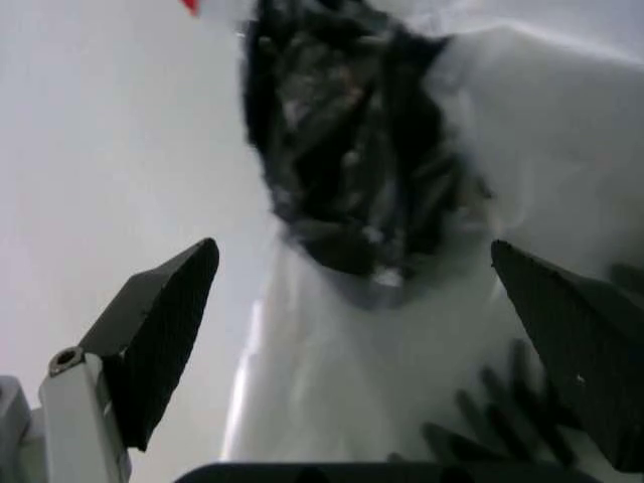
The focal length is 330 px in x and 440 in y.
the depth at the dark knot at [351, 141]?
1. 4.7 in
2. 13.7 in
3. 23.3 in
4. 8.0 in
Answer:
1
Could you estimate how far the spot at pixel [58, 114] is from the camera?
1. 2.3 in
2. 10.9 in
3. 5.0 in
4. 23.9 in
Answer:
2
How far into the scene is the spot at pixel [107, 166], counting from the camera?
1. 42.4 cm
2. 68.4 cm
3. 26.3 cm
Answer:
3
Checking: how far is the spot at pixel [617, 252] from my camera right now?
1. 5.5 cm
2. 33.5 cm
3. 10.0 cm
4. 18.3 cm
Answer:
3
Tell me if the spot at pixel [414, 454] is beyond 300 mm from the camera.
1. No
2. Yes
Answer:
1
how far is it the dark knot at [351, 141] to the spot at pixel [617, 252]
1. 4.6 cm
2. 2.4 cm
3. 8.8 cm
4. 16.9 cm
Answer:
3
